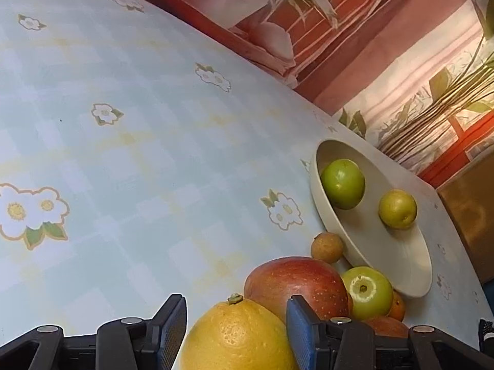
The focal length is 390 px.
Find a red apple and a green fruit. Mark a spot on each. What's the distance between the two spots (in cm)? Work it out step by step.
Red apple: at (293, 284), depth ≈ 20.3 cm
Green fruit: at (342, 183), depth ≈ 34.2 cm
Offset in the image plane ≈ 9.4 cm
Depth offset = 34.2 − 20.3 = 13.9 cm
Straight-line distance = √(offset in the image plane² + depth offset²) = √(9.4² + 13.9²) = 16.8 cm
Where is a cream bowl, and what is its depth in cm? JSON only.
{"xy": [395, 261], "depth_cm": 40.1}
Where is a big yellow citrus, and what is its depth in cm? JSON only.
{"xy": [236, 363], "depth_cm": 13.6}
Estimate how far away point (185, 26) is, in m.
0.427
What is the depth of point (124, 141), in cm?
25.1
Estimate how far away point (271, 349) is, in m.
0.139
